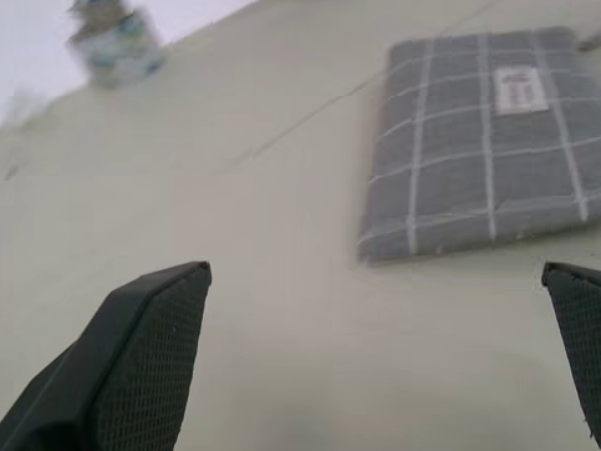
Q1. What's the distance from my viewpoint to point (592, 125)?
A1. Roughly 21.0 cm.

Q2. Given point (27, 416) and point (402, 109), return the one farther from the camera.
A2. Point (402, 109).

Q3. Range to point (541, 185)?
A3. Roughly 19.3 cm.

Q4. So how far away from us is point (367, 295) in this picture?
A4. Roughly 19.1 cm.

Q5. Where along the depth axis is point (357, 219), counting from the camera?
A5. Roughly 23.5 cm.

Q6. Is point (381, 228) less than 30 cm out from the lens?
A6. Yes.

